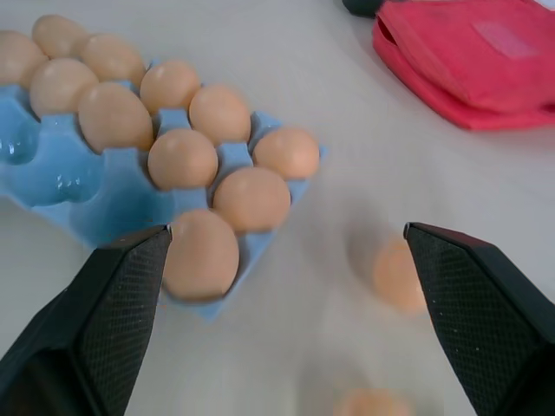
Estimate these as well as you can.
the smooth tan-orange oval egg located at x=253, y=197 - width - 0.040 metres
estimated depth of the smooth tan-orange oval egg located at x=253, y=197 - 0.170 metres
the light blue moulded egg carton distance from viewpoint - 0.163 metres
